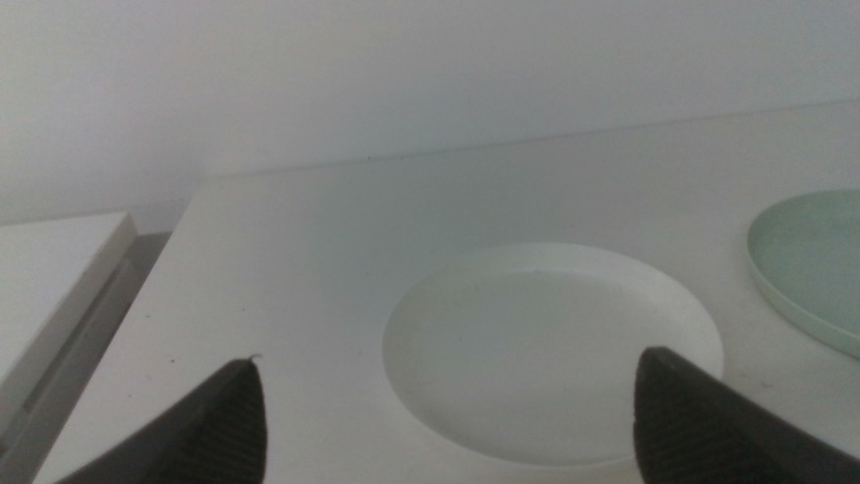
Does the TCP fall short of the mint green bowl at column 804, row 233 after 0.4 m along its heading? True or false?
False
Give me the side offset to the mint green bowl at column 804, row 233, measured from the fingertips. Answer in meters.
Right 0.255 m
